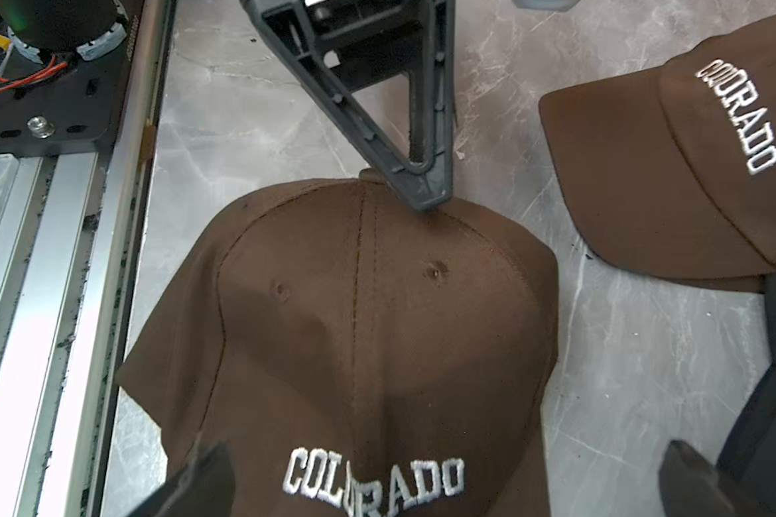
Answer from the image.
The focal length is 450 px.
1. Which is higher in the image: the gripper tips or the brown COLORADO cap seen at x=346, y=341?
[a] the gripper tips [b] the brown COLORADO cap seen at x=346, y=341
b
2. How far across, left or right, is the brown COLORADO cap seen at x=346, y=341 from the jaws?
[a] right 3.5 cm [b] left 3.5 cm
b
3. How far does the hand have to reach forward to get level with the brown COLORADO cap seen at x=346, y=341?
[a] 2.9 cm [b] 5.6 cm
b
